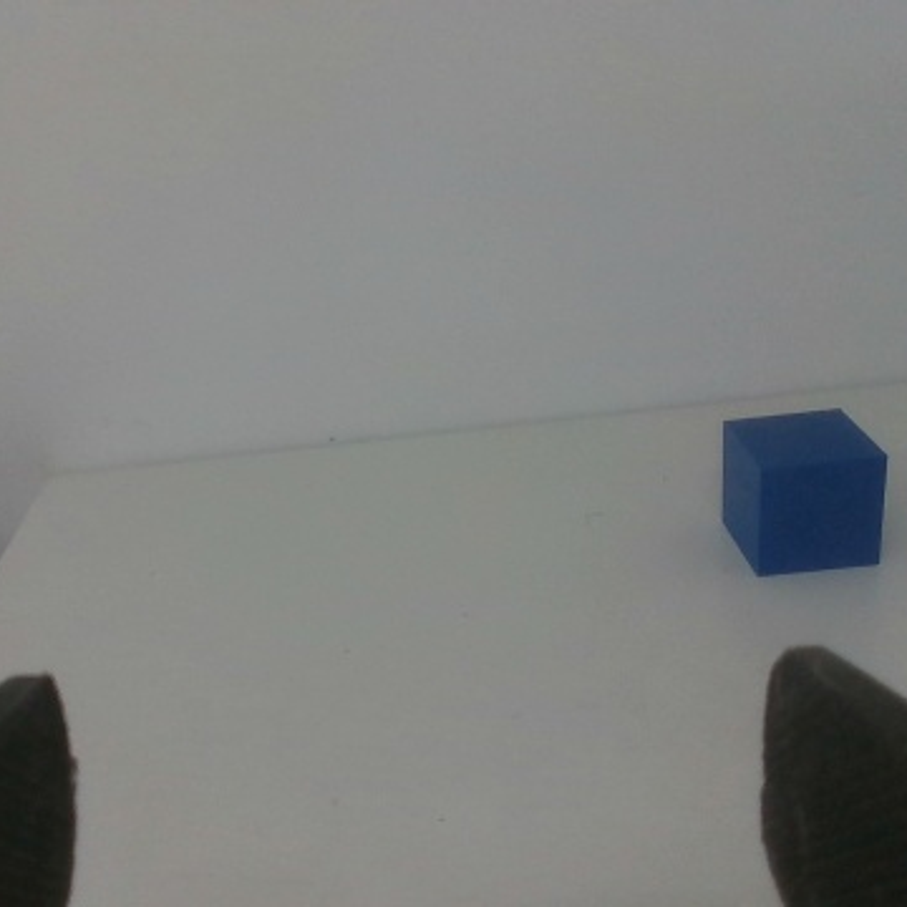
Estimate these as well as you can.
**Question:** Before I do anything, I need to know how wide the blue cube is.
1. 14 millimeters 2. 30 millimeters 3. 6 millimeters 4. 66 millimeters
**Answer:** 4.

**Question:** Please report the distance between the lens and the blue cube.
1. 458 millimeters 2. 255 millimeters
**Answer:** 1.

